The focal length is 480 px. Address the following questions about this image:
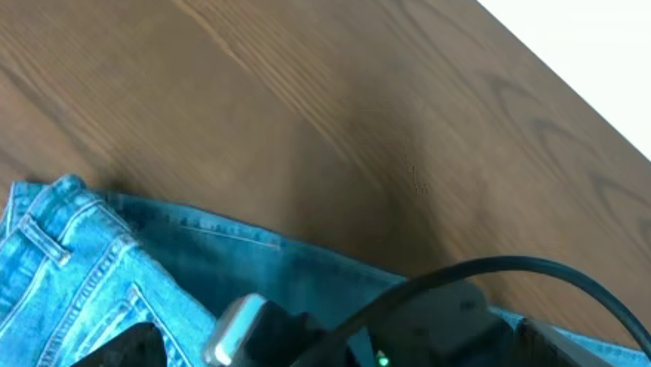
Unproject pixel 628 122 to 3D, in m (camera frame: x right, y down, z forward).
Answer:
(0.442, -0.090, 0.684)

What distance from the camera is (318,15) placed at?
24.34 inches

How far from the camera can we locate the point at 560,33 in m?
0.66

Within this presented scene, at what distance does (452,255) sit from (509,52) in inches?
12.89

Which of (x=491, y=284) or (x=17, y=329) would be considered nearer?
(x=17, y=329)

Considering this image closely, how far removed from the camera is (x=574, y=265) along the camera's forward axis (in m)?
0.60

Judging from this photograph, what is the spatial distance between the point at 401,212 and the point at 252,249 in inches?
7.07

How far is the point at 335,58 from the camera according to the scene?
60.4cm

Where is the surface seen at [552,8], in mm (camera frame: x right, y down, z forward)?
(311, -240, 643)

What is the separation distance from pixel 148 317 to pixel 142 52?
30.0 cm

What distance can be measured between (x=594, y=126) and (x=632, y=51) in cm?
12.0

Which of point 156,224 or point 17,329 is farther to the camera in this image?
point 156,224

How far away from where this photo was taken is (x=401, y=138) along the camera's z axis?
1.946ft

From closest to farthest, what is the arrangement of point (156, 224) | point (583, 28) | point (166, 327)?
point (166, 327) → point (156, 224) → point (583, 28)

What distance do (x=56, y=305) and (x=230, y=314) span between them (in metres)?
0.22

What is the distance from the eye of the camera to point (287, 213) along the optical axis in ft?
1.72

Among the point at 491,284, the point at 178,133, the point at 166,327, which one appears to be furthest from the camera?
the point at 491,284

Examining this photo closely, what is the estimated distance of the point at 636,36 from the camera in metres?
0.59

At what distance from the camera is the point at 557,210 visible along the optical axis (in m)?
0.62

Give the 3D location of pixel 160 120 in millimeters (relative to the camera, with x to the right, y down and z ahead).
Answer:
(-176, -67, 517)

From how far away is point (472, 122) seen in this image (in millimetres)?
631

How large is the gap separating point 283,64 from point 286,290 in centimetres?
26.8
